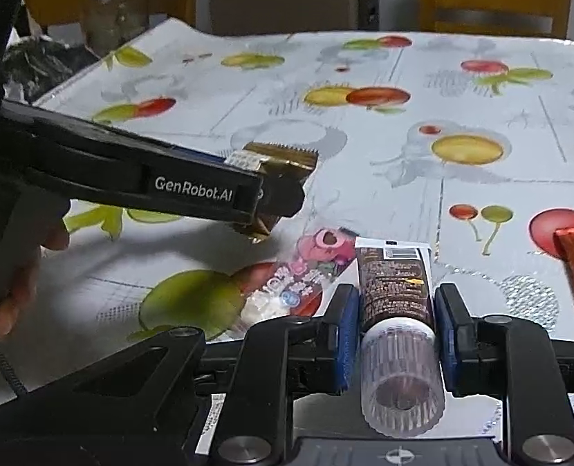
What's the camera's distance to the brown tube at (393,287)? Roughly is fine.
about 129 millimetres
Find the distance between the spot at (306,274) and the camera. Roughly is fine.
about 262 millimetres
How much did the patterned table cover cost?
I can't tell its price from a photo.
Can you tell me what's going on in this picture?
Two black grippers are at work over a table with a fruit-patterned cover, one around a capped tube and the other at a shiny gold-brown item, with a clear packet of small pink and white pieces lying between them.
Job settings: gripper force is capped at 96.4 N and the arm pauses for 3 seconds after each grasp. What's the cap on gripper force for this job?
96.4 N
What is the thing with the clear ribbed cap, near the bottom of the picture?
It's a small squeeze tube standing cap-down, with a dark printed body.
